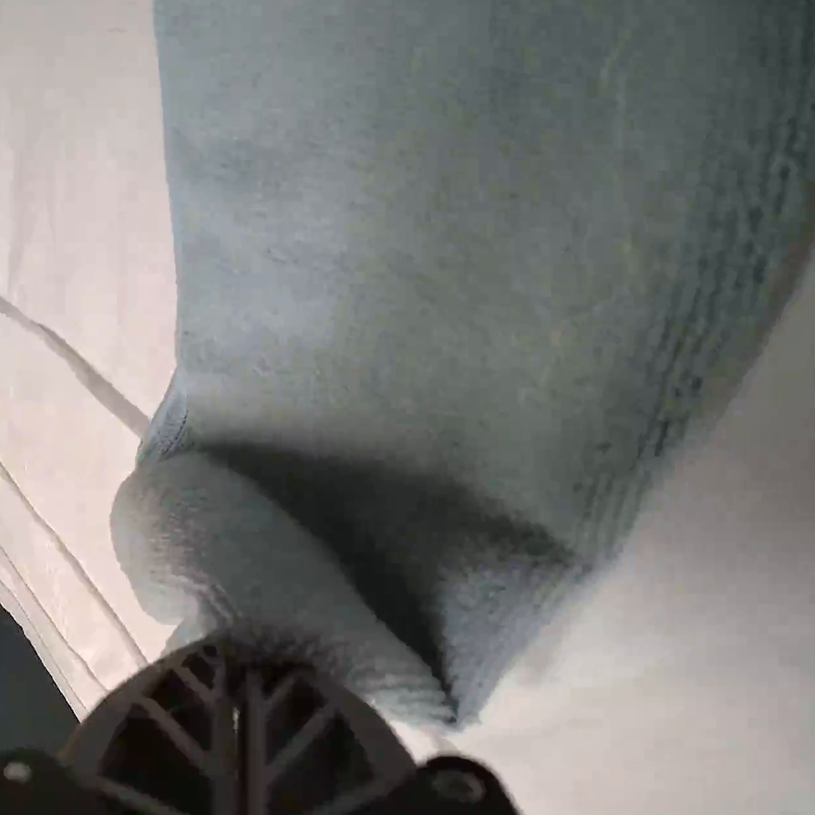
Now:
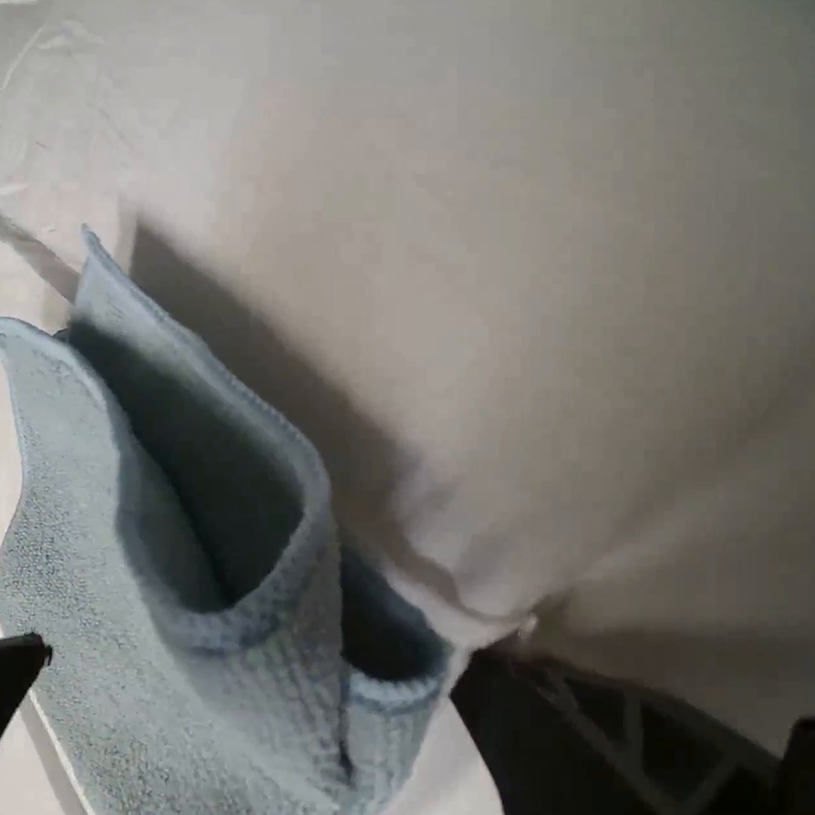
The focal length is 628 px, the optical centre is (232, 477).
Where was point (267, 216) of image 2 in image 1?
out of view
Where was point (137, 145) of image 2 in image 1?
out of view
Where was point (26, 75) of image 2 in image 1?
out of view
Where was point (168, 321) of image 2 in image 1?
out of view
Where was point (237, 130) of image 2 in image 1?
out of view
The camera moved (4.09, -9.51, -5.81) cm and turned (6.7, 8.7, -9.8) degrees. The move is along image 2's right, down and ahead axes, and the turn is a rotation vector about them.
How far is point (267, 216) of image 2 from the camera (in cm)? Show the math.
Same point in image 1: out of view, so can't triangulate
Depth by eye ≈ 11.7 cm
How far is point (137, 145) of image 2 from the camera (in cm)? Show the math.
Same point in image 1: out of view, so can't triangulate
Depth by eye ≈ 14.6 cm
